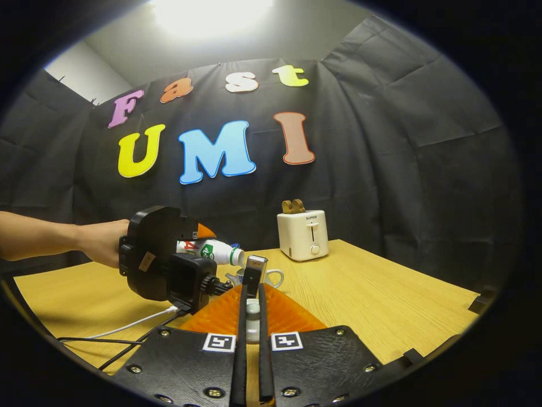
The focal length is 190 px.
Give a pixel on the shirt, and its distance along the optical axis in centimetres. The camera can't see the shirt from here.
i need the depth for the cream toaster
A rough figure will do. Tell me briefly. Somewhere near 51cm.
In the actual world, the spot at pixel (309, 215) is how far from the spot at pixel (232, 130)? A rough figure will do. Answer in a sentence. They're about 58cm apart.
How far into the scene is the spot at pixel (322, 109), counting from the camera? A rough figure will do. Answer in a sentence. Its depth is about 82cm.
